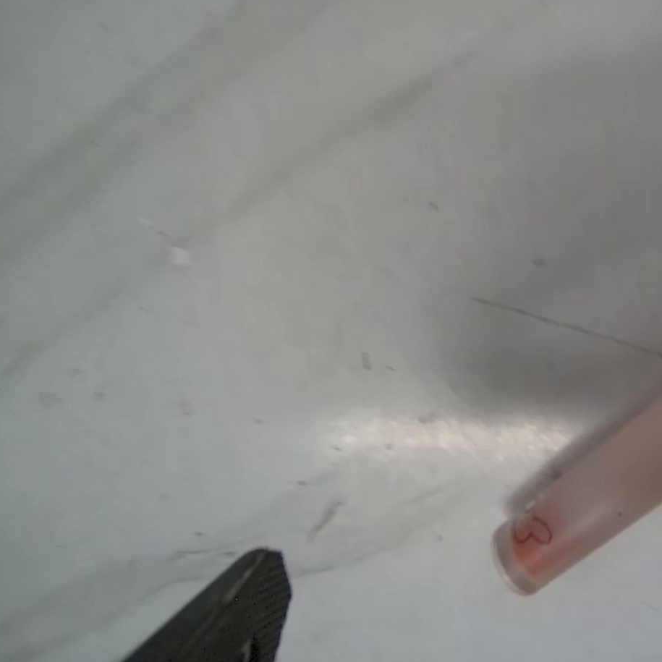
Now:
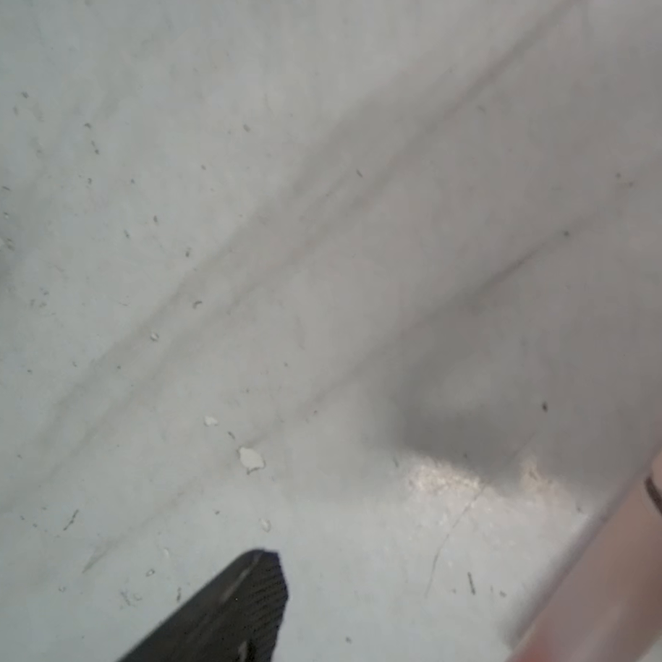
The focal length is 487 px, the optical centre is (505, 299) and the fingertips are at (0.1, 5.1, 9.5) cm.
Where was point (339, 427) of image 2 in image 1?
[264, 227]
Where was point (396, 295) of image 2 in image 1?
[321, 108]
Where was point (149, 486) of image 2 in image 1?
[78, 286]
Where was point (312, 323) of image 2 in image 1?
[247, 131]
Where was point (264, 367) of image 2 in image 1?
[199, 171]
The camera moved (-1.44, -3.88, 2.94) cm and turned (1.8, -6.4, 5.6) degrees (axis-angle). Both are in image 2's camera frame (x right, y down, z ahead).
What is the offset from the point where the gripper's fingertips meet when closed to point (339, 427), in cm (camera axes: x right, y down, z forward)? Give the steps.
In image 1: (264, 227)
Lens distortion: small, but non-square pixels can throw off triangulation
Depth by eye ≈ 12.1 cm
Right of the camera ≈ -4.1 cm
Down from the camera ≈ 3.0 cm
From the fingertips = (right, down, depth) - fingertips = (-4.1, 3.0, 12.1) - (0.1, 5.1, 9.5) = (-4.2, -2.1, 2.6) cm
Would the fingertips close on that exact spot? no
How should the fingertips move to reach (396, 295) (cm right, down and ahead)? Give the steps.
In image 1: (321, 108)
Lens distortion: small, but non-square pixels can throw off triangulation
Depth by eye ≈ 10.9 cm
Right of the camera = (x - centre x) × depth / focal length = (396 - 505) × 10.9 / 487 = -2.4 cm
Down from the camera = (y - centre y) × depth / focal length = (295 - 299) × 10.9 / 487 = -0.1 cm
From the fingertips = (right, down, depth) - fingertips = (-2.4, -0.1, 10.9) - (0.1, 5.1, 9.5) = (-2.5, -5.2, 1.4) cm
Would the fingertips close on that exact spot? no
